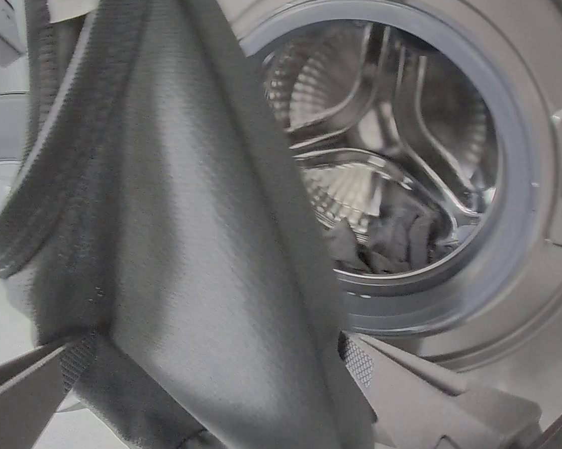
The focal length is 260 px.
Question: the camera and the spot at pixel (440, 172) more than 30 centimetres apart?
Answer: Yep

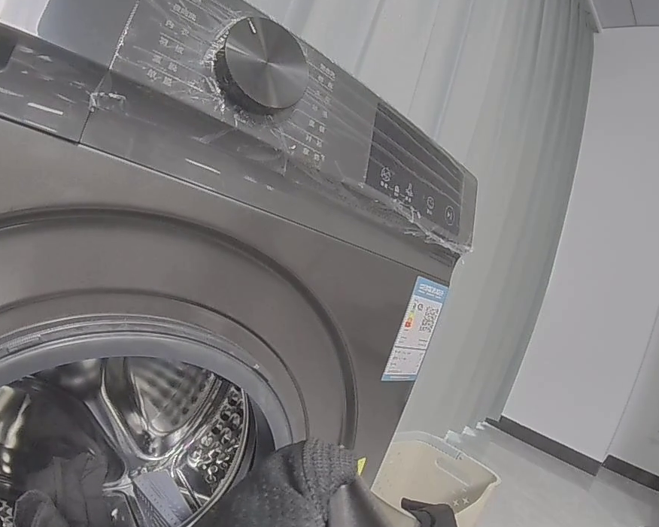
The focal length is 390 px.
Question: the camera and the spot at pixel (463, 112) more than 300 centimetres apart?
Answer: Nope

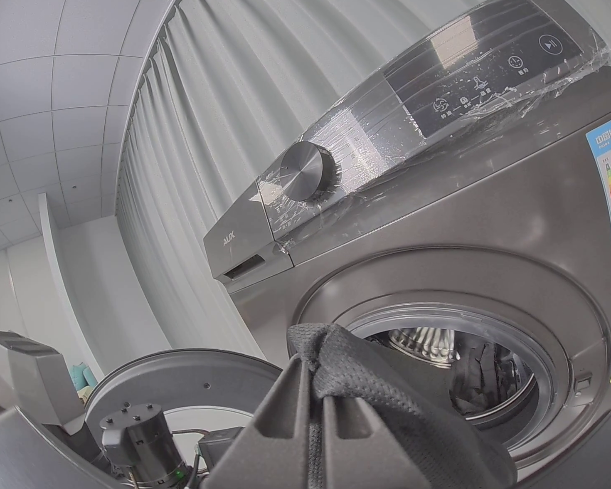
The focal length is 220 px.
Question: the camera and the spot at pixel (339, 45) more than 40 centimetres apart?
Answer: Yep

